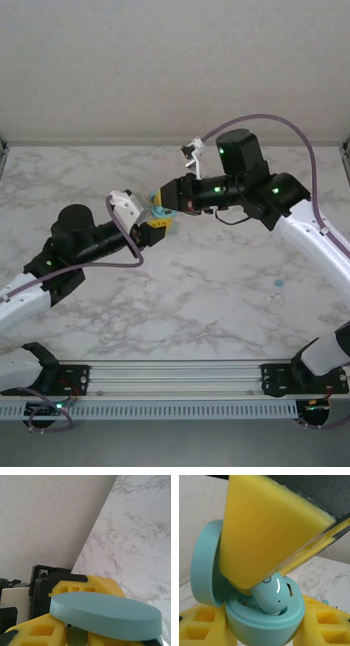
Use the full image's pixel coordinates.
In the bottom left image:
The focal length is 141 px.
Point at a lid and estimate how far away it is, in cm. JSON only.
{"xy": [104, 614], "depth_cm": 5.7}
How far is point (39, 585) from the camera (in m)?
0.13
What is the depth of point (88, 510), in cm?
70.1
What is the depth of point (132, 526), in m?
0.49
